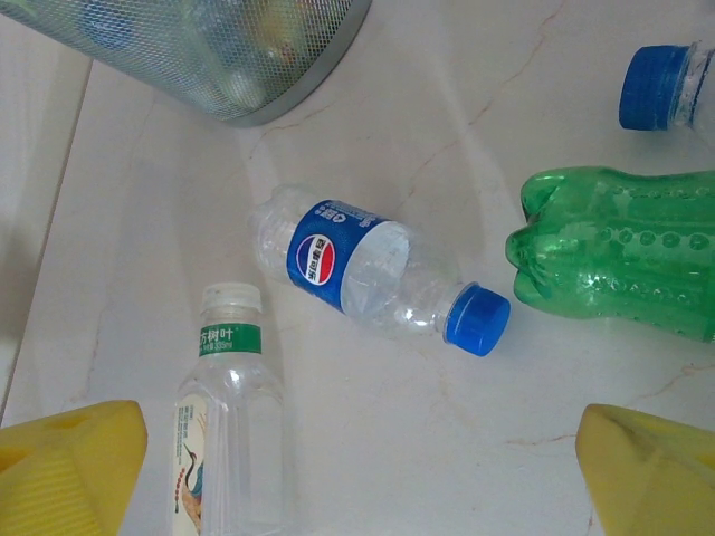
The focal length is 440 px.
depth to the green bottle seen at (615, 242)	15.2 cm
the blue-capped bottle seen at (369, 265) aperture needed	5.5 cm
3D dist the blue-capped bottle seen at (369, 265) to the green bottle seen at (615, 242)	10.4 cm
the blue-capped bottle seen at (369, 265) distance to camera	21.2 cm
